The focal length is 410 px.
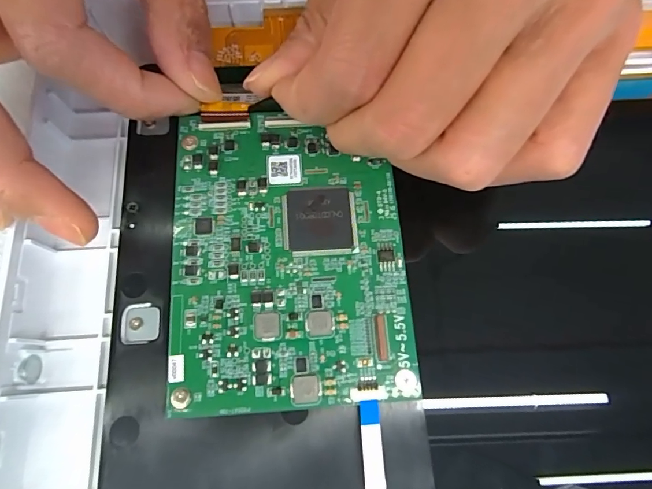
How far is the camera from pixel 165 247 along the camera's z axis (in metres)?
0.128

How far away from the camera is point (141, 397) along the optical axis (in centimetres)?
11.4

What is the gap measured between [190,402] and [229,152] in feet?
0.252

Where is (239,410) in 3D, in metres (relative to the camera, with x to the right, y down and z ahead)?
(-0.023, 0.045, 0.110)

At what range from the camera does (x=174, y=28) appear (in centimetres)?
12.2

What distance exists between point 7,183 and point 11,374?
0.053 meters

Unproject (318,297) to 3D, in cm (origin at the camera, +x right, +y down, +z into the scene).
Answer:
(-0.2, 1.6, 11.9)

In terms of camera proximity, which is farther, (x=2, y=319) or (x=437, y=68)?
(x=2, y=319)

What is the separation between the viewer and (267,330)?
0.377 feet

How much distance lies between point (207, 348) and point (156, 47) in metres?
0.091

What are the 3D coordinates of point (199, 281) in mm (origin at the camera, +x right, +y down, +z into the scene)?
(-37, 11, 120)

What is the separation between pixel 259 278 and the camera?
0.396ft

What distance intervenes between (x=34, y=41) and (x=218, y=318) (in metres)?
0.083

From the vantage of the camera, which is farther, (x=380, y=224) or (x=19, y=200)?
(x=380, y=224)

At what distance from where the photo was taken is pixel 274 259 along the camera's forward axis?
0.402ft

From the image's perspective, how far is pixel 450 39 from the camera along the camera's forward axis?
0.085 m

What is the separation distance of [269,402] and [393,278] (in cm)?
5.0

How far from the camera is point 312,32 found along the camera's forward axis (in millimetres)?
121

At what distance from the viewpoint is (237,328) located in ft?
0.381

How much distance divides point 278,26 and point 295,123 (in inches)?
1.64

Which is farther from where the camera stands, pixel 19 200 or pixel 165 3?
pixel 165 3
